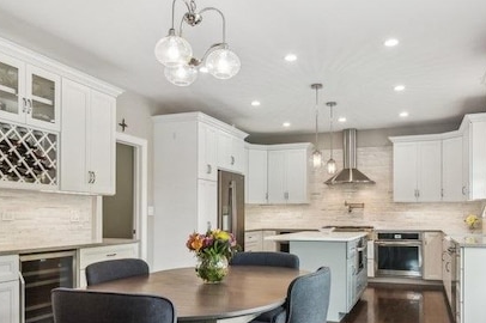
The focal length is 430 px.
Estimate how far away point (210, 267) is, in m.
2.320
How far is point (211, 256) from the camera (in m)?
2.322
